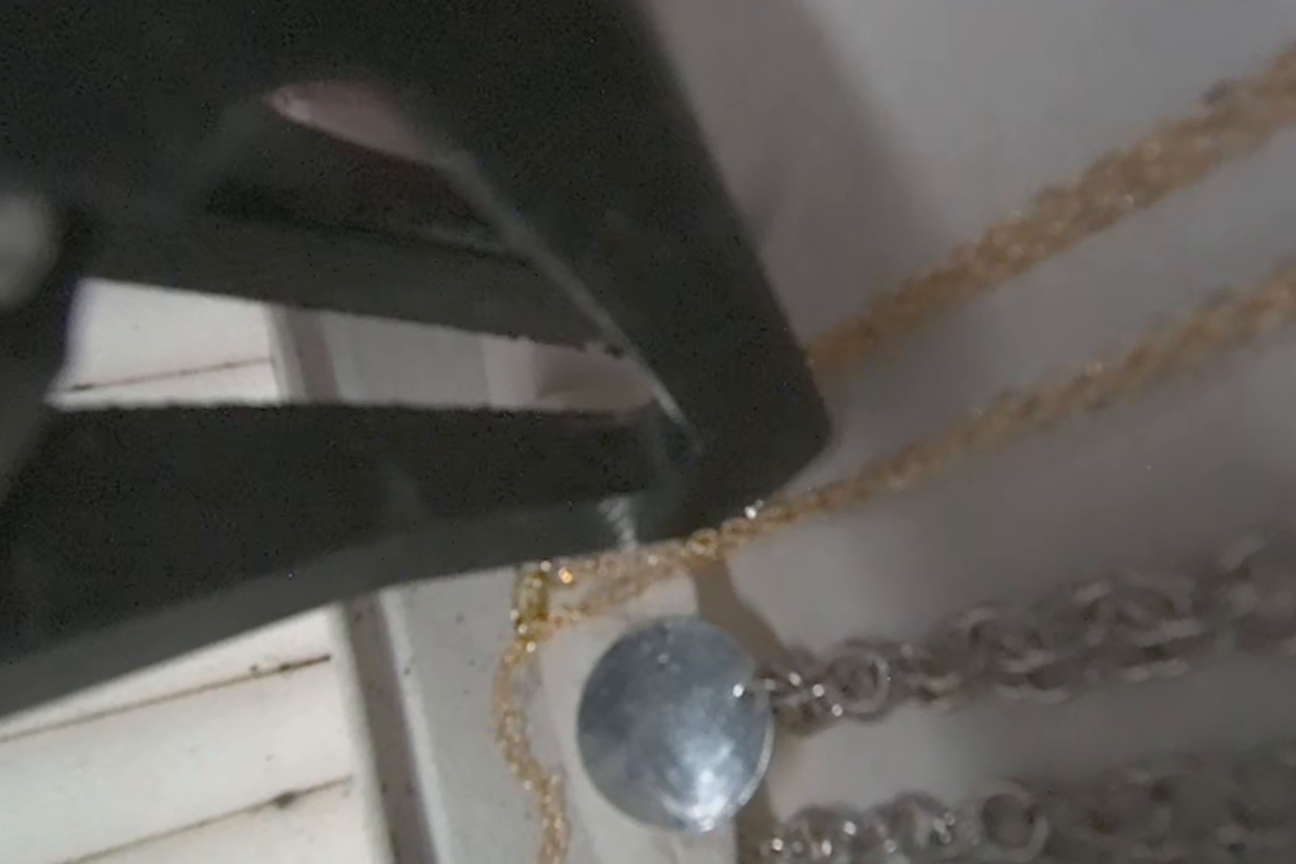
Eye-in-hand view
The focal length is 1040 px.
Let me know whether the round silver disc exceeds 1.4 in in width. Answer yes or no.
No.
